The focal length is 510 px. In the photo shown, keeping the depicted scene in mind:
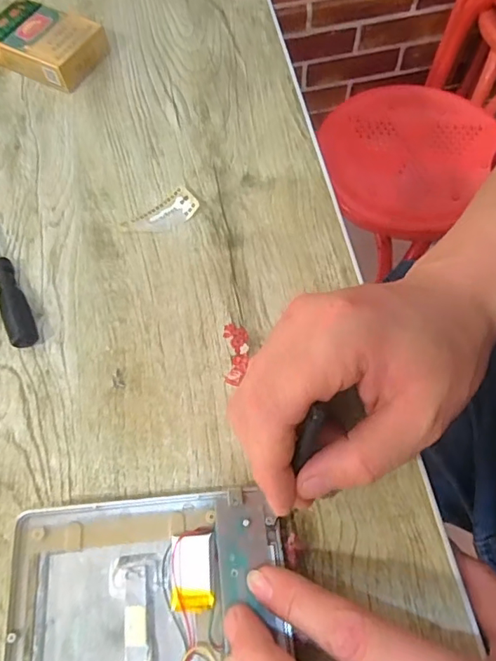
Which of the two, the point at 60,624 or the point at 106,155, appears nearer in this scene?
the point at 60,624

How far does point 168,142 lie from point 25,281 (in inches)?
5.53

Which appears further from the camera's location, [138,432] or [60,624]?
[138,432]

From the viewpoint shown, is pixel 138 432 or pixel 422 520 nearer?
pixel 422 520

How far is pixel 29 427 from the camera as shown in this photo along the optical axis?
0.28m

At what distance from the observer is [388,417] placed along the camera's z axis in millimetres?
210

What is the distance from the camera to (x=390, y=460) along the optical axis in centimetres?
20.9

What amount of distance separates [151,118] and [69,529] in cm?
28.4

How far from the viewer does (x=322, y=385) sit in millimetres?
198

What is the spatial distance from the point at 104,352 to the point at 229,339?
74 mm

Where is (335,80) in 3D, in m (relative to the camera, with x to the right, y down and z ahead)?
(0.199, -0.568, 1.136)

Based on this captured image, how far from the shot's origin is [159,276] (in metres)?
0.32

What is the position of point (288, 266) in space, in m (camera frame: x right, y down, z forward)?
(0.025, -0.040, 0.313)

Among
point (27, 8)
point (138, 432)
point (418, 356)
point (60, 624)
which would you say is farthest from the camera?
point (27, 8)

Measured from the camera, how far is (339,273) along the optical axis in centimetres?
31.1

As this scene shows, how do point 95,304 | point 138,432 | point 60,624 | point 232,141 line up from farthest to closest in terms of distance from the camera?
point 232,141 > point 95,304 > point 138,432 > point 60,624

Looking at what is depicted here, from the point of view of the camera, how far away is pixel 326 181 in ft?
1.11

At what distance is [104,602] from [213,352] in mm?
135

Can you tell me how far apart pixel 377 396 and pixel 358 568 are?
0.09m

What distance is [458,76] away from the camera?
1219 mm

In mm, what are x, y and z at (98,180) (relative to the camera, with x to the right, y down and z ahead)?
(-104, -105, 350)

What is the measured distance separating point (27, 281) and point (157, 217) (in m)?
0.09

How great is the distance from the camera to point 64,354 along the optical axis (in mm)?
299
